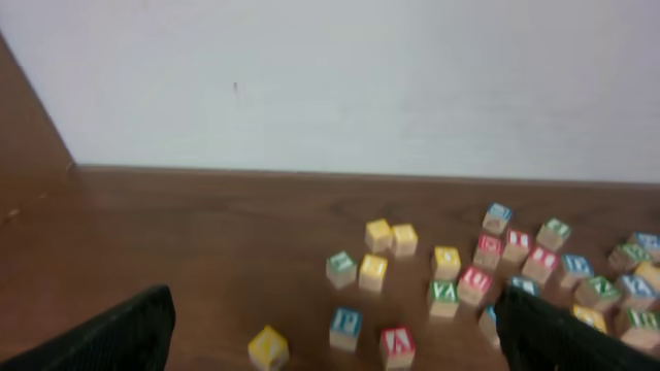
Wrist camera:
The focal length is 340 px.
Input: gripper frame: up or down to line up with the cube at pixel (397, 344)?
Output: down
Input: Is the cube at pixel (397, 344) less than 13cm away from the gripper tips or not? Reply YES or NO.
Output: NO
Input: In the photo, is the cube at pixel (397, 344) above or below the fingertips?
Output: below
